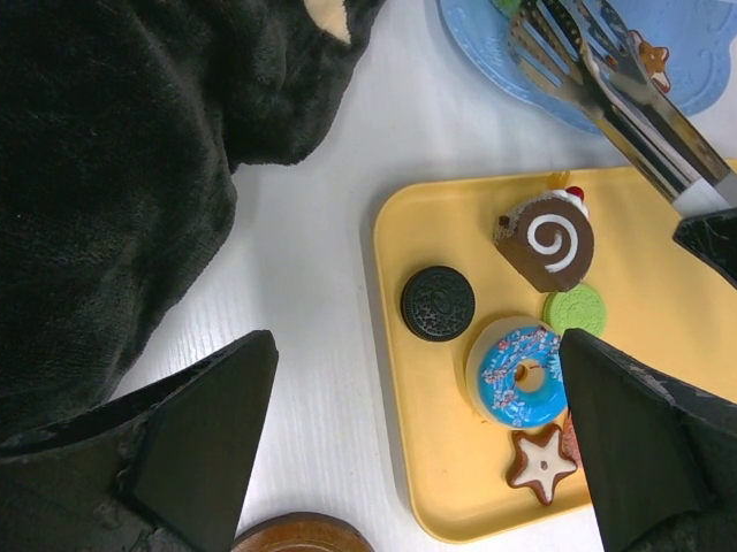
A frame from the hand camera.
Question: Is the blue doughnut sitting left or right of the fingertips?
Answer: Right.

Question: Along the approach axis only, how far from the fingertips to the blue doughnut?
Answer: 45 mm.

